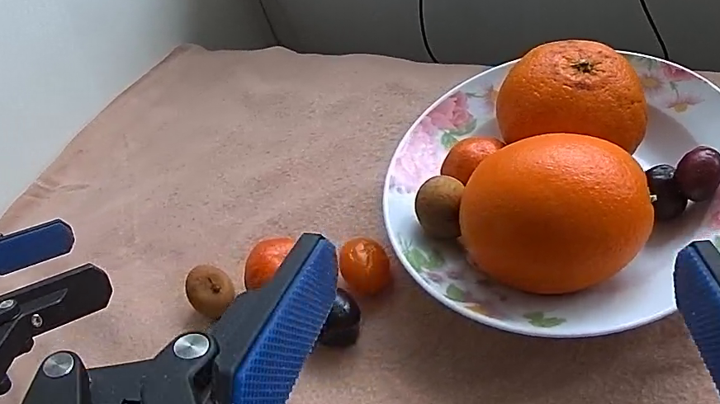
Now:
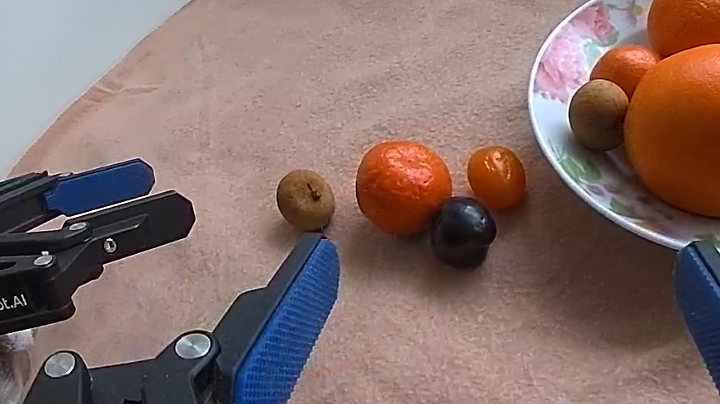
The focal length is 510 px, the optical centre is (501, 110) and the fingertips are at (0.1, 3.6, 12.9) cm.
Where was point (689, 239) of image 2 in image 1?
[517, 320]
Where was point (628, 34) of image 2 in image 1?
[486, 121]
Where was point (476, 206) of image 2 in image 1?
[341, 294]
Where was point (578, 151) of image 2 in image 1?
[425, 241]
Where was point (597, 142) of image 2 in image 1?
[441, 232]
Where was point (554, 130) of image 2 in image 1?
[403, 224]
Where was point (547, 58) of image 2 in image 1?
[404, 153]
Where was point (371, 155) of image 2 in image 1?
[254, 253]
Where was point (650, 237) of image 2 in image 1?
[479, 319]
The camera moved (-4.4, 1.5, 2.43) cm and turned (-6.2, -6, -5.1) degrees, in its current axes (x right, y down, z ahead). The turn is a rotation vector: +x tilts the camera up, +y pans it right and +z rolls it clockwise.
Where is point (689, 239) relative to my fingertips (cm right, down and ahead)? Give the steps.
Match in image 1: (517, 320)
Lens distortion: too large to triangulate
Estimated depth ≈ 15.4 cm
Right of the camera ≈ 6.1 cm
Down from the camera ≈ 4.2 cm
From the fingertips = (right, down, depth) - fingertips = (6.1, 4.2, 15.4) - (0.1, 3.6, 12.9) = (6.0, 0.6, 2.5) cm
Between the fingers? no
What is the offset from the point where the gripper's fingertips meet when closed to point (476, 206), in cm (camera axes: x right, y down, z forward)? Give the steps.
Match in image 1: (341, 294)
Lens distortion: too large to triangulate
Estimated depth ≈ 19.1 cm
Right of the camera = (x - centre x) × depth / focal length = (476 - 501) × 19.1 / 510 = -0.9 cm
Down from the camera = (y - centre y) × depth / focal length = (206 - 110) × 19.1 / 510 = 3.6 cm
From the fingertips = (right, down, depth) - fingertips = (-0.9, 3.6, 19.1) - (0.1, 3.6, 12.9) = (-1.0, 0.0, 6.2) cm
Between the fingers? no
